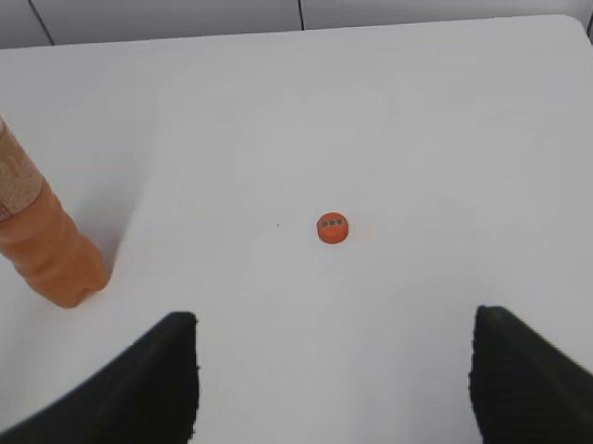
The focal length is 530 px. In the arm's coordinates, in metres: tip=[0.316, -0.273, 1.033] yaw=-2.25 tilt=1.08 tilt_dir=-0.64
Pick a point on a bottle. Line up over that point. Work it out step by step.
Bottle: at (57, 261)
Going straight down, the gripper lands: below the picture
Error right in the picture ≈ -0.236 m
Error up in the picture ≈ 0.200 m
Picture right, in the arm's axes = (cos(yaw), sin(yaw)) = (cos(-2.25), sin(-2.25)) = (-0.628, -0.778)
Picture up, in the arm's axes = (-sin(yaw), cos(yaw)) = (0.778, -0.628)
Move = error right × picture right + error up × picture up = -0.236 × (-0.628, -0.778) + 0.200 × (0.778, -0.628) = (0.304, 0.058) m
Goal = tip + move = (0.316, -0.273) + (0.304, 0.058) = (0.620, -0.215) m
Length of the move = √(0.304² + 0.058²) = 0.309 m
Lined up to begin with (within 0.02 m)? 0.309 ≥ 0.02, so no
